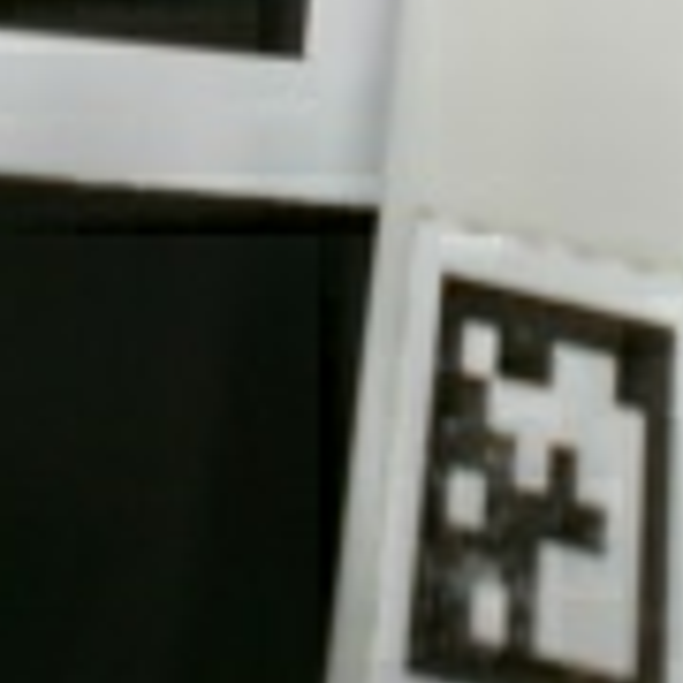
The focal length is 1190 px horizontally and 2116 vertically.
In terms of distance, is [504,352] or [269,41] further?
[269,41]

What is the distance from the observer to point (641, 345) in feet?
0.318

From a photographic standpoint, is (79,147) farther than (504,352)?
Yes

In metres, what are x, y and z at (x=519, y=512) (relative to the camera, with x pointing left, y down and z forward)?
(-0.014, 0.008, 0.093)

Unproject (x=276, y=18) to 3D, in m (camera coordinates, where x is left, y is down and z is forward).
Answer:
(0.008, -0.022, 0.144)

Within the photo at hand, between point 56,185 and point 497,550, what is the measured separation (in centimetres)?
6.7

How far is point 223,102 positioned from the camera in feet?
0.462

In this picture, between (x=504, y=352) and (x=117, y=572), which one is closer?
(x=504, y=352)

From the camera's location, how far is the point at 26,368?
13.3cm

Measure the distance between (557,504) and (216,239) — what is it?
0.055m

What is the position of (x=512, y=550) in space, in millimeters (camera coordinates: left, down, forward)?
(-13, 9, 93)

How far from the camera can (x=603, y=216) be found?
0.330ft

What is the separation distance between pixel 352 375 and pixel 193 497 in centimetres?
1.8

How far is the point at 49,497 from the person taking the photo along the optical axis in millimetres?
129

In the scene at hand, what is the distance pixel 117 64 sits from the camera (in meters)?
0.143

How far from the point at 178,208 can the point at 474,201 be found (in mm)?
47

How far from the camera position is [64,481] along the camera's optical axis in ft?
0.425

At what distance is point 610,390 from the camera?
3.77 inches

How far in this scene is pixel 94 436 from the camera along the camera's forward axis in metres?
0.131

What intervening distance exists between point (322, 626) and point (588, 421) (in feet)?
0.123
